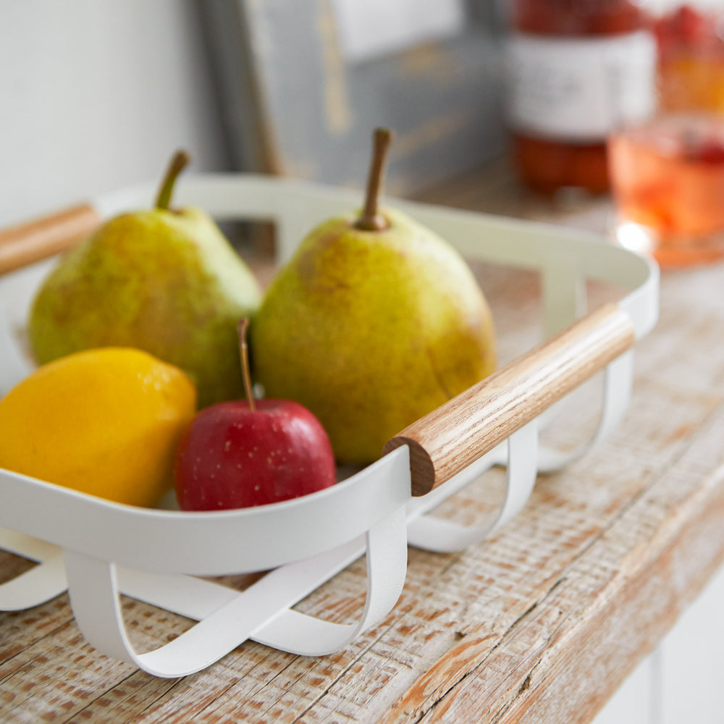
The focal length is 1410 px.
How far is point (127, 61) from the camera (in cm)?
69.8
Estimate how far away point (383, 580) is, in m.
0.400
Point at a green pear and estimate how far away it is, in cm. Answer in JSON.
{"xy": [373, 326], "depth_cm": 47.7}
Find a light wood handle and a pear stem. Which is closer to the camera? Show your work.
Light wood handle: pixel (510, 397), depth ≈ 41.5 cm
Pear stem: pixel (376, 182), depth ≈ 49.4 cm
Compare the depths: 41.5 < 49.4
Closer: light wood handle
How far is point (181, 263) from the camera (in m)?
0.509
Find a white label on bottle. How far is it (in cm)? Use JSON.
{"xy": [580, 84], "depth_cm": 79.3}
